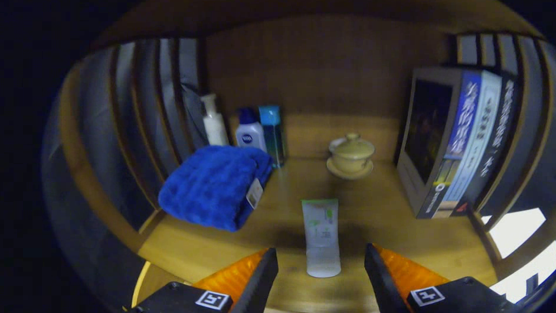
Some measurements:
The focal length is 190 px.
distance camera to the blue cap at (247,115): 15.7 inches
range to the pale squeeze tube at (321,238): 8.7 inches
depth order the folded blue towel at (213,185) vs the teal box at (272,132) - farther: the teal box
further back: the pump bottle at (213,120) or the saucer at (350,176): the pump bottle
closer to viewer the spot at (286,179) vs the wooden countertop at (386,215): the wooden countertop at (386,215)
the spot at (472,91) z-depth: 4.4 inches
proximity winner the spot at (378,74) vs the spot at (256,62): the spot at (378,74)
